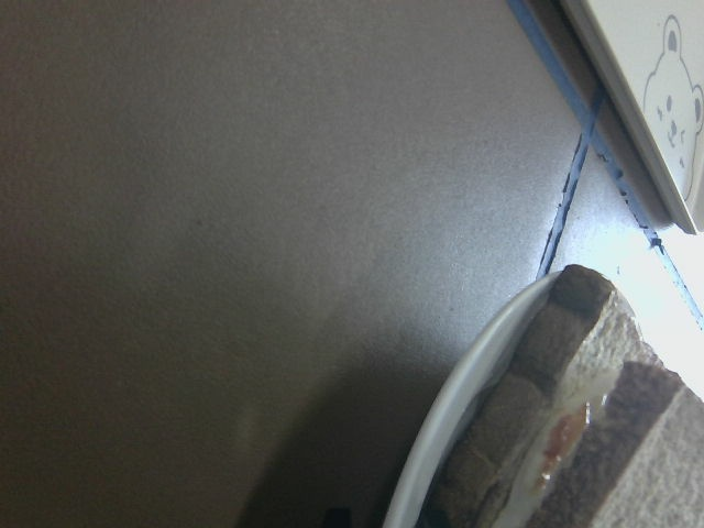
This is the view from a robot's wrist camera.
which is nearer, point [128, 114] or point [360, 333]
1: point [360, 333] 2: point [128, 114]
Answer:
2
Tell which is farther away: point [157, 29] or point [285, 464].
1: point [285, 464] 2: point [157, 29]
Answer:
1
Which sits closer to the camera, point [124, 76] or point [520, 371], in this frame?
1: point [520, 371] 2: point [124, 76]
Answer:
2
